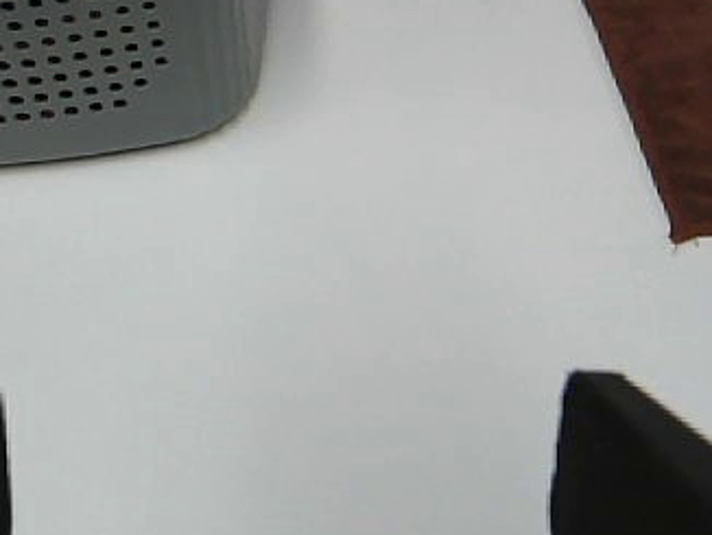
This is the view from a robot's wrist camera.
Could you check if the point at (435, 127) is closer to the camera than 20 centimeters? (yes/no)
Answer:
No
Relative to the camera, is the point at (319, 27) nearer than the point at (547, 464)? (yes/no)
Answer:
No
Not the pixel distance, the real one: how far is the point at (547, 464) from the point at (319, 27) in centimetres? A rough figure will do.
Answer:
Roughly 24 centimeters
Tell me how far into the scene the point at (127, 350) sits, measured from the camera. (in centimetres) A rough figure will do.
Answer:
Roughly 42 centimeters
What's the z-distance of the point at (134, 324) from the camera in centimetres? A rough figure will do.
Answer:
Roughly 42 centimeters
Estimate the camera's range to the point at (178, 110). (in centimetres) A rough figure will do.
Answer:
Roughly 44 centimeters
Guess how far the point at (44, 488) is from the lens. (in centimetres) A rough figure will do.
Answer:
Roughly 38 centimeters
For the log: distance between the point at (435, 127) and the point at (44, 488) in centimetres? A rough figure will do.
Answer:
Roughly 22 centimeters
